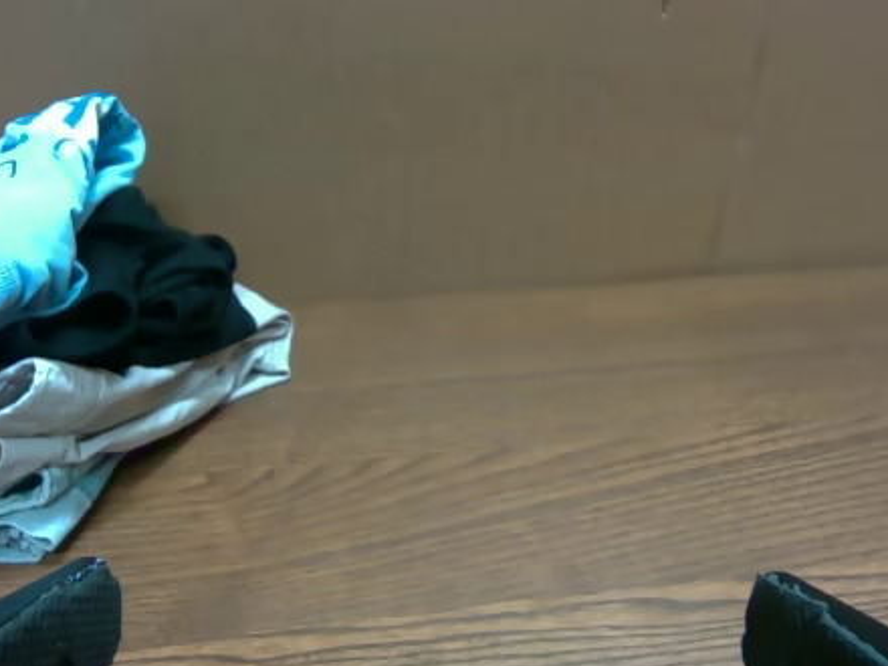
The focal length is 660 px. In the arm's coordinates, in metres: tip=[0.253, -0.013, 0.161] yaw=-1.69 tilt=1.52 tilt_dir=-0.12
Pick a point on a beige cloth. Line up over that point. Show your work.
Beige cloth: pixel (136, 392)
Going straight down, the gripper lands: below the image
Gap right in the image ≈ -0.161 m
Gap up in the image ≈ 0.235 m
Image right, in the arm's axes = (cos(yaw), sin(yaw)) = (cos(-1.69), sin(-1.69)) = (-0.119, -0.993)
Image up, in the arm's axes = (-sin(yaw), cos(yaw)) = (0.993, -0.119)
Move = gap right · image right + gap up · image up = -0.161 · (-0.119, -0.993) + 0.235 · (0.993, -0.119) = (0.253, 0.132) m
Goal = tip + move = (0.253, -0.013) + (0.253, 0.132) = (0.506, 0.119) m
Length of the move = √(0.253² + 0.132²) = 0.285 m
Lined up already (within 0.02 m)? 0.285 ≥ 0.02, so no
